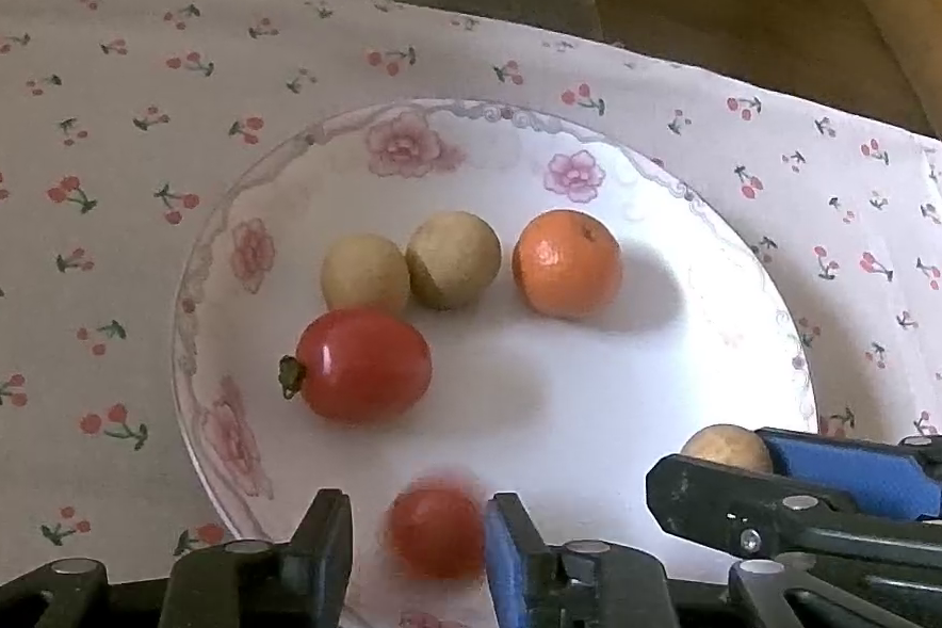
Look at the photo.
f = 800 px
Operator: Do you know how wide the orange near 567,264 is (cm)?
Robot: About 3.4 cm.
Operator: Tell me the width of the small red tomato near 360,365 in the real world. In cm, please.
Robot: About 3.5 cm.
Operator: camera to the small red tomato near 360,365 distance pls
In cm, please.
Robot: About 20.1 cm.
Operator: I'd like the distance from the camera to the white flowered plate. In cm, please.
Robot: About 23.5 cm.
